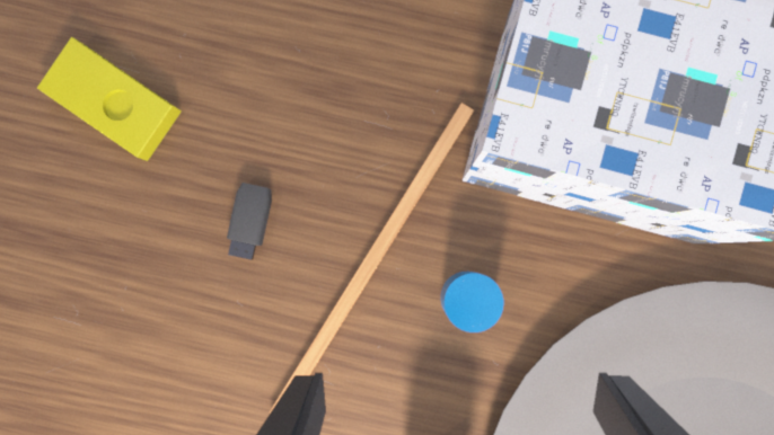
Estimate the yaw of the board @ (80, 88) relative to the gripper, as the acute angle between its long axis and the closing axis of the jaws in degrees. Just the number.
35

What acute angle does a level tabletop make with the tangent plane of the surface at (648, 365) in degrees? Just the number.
17

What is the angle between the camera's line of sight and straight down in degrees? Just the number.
6

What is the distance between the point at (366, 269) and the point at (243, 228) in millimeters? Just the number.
74

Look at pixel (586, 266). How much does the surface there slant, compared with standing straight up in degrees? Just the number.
90

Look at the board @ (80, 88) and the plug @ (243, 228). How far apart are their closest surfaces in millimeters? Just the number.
57

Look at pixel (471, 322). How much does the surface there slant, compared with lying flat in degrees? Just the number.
0

